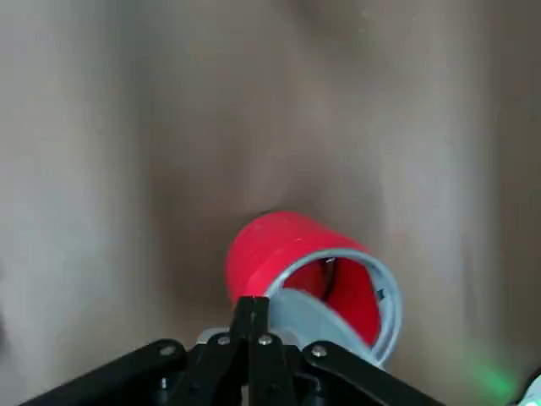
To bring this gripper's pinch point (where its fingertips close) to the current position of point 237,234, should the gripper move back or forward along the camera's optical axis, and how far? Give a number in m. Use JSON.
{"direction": "forward", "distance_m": 0.350}

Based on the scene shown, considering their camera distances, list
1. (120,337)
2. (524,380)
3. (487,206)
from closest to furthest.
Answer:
1. (120,337)
2. (487,206)
3. (524,380)

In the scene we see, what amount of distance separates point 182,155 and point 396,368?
21.85 inches

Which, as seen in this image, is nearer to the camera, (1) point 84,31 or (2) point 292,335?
(2) point 292,335

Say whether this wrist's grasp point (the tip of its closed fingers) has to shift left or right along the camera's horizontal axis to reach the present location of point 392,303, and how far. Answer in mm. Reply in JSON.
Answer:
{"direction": "right", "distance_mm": 141}

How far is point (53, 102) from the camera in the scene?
0.44 m

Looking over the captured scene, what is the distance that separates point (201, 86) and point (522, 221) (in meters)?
0.65

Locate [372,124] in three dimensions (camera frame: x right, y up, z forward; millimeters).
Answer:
(168, 139, 547)

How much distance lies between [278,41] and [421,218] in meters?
0.39

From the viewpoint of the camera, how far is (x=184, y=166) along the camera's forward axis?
1.600ft

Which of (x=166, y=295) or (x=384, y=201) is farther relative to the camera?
(x=384, y=201)

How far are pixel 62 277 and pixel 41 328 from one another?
0.266 ft

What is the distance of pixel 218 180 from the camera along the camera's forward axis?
19.76 inches

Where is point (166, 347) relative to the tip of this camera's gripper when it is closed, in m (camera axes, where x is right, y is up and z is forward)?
(-0.026, 0.005, -0.049)

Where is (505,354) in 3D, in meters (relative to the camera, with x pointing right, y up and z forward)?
(0.488, -0.308, 0.681)

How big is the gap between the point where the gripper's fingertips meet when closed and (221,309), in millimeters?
398

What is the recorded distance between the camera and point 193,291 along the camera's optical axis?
20.31 inches

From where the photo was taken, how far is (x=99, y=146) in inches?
18.02

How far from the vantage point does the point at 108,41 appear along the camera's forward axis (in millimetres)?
443

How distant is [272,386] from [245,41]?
1.637 feet

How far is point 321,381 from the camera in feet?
0.33

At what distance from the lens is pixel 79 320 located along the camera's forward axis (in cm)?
48.3

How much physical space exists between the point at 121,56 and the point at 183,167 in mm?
172

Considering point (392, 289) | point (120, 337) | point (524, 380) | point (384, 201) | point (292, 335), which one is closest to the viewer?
point (292, 335)

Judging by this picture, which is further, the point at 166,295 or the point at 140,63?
the point at 166,295

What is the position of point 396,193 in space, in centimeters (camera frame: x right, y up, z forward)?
(21.7, 2.5, 57.4)

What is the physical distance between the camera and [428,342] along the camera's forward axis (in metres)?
0.63
